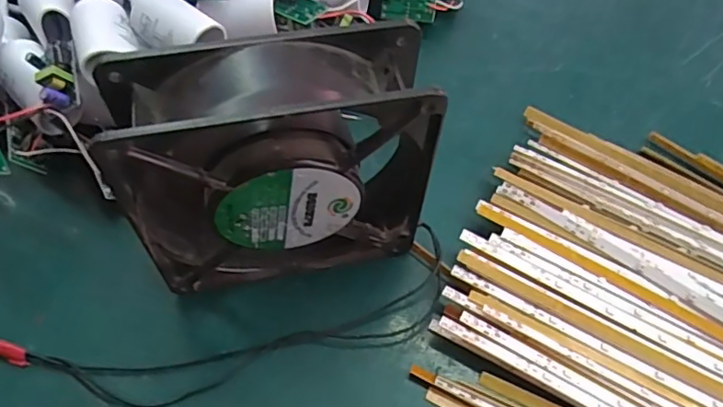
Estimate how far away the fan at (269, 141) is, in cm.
24.2
